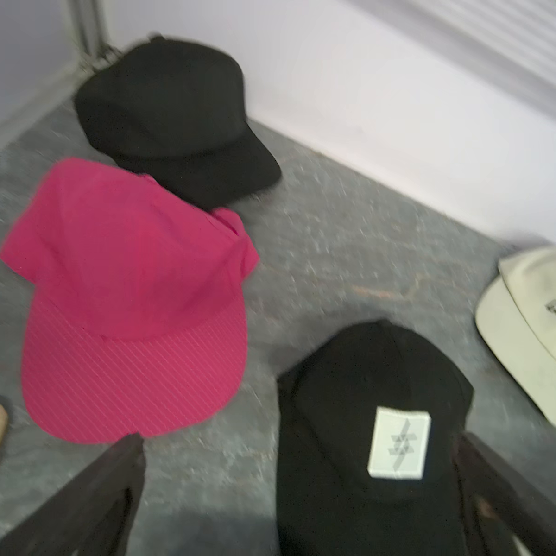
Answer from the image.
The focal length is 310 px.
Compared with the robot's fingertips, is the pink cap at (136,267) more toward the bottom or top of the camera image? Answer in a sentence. The pink cap at (136,267) is closer to the top edge than the robot's fingertips.
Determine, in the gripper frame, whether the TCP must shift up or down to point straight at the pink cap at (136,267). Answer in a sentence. Move down.
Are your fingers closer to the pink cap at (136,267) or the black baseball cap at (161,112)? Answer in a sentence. My pick is the pink cap.
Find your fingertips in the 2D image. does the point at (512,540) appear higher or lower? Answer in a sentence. In the 2D image, the point at (512,540) appears lower than the fingertips.
